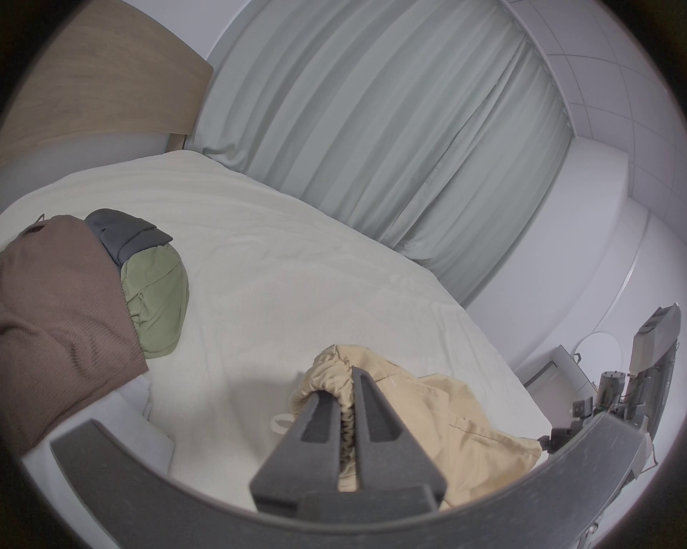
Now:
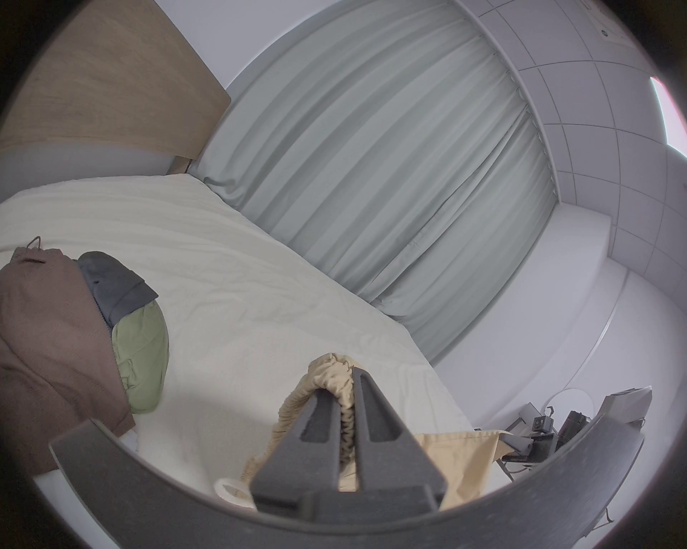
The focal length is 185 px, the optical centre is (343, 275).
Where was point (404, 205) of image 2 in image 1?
[415, 141]
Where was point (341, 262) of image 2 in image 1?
[358, 208]
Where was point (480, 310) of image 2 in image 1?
[505, 249]
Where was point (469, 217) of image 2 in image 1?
[485, 150]
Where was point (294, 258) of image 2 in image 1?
[309, 209]
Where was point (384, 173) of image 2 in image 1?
[388, 110]
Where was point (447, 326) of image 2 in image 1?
[473, 268]
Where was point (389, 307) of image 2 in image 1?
[413, 251]
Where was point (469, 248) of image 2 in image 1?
[488, 183]
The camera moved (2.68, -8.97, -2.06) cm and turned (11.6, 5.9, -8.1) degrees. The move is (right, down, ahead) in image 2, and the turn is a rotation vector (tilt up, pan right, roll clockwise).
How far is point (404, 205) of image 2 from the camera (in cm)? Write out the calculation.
Match in image 1: (415, 141)
Lens distortion: too large to triangulate
Depth by eye ~ 116.4 cm
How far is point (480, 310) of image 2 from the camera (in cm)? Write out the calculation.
Match in image 1: (505, 249)
Lens distortion: too large to triangulate
Depth by eye ~ 167.6 cm
